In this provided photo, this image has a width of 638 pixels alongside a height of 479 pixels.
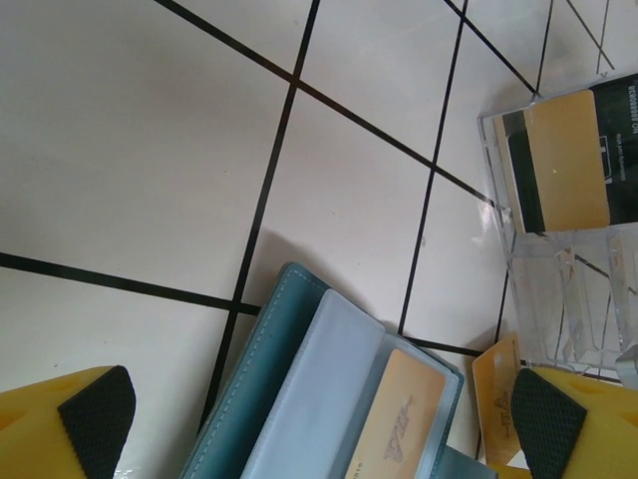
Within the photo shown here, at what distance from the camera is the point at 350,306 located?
17.2 centimetres

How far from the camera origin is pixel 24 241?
117 mm

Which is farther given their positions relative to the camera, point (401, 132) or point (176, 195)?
point (401, 132)

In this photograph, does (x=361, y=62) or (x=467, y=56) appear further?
(x=467, y=56)

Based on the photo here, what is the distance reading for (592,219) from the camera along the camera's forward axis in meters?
0.246

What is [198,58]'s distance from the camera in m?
0.147

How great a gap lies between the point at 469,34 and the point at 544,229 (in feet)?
0.447

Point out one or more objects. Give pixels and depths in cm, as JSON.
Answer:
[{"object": "tan card", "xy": [399, 420], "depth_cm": 19.9}]

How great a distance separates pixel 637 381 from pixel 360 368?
0.439 feet

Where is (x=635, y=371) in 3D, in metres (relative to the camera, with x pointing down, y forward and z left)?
(0.063, 0.190, -0.155)

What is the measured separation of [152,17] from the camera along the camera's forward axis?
137 mm

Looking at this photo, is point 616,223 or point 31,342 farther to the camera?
point 616,223

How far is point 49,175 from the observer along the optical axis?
0.395 ft

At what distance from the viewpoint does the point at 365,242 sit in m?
0.198

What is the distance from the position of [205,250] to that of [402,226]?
109 millimetres

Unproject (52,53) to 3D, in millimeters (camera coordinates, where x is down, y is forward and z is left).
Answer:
(-58, 120, 82)

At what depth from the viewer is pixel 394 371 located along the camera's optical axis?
19.6 cm

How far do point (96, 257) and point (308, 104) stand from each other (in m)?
0.107
